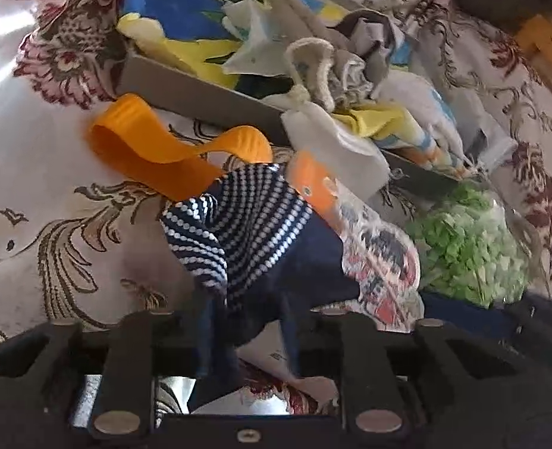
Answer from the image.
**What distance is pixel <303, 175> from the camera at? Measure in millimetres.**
264mm

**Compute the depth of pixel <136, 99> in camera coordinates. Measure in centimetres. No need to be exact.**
24cm

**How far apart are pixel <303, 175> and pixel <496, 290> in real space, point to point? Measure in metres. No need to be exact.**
0.18m

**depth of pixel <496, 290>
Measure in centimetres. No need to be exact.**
31cm

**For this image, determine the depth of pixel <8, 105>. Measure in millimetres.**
199mm

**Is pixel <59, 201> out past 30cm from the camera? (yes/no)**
No

